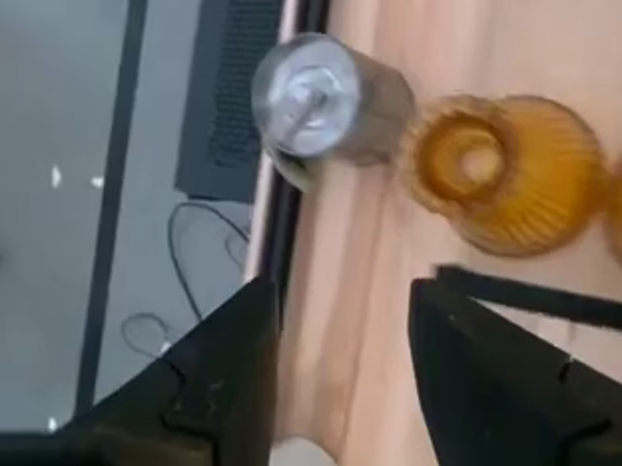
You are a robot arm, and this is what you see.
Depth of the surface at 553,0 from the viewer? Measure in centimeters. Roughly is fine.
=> 27
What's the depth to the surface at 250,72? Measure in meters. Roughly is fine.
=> 0.71
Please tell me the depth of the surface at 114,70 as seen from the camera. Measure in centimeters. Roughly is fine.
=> 172
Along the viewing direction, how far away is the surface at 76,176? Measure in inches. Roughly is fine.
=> 70
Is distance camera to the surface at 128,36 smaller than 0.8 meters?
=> no
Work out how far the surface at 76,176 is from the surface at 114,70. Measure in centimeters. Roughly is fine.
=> 32
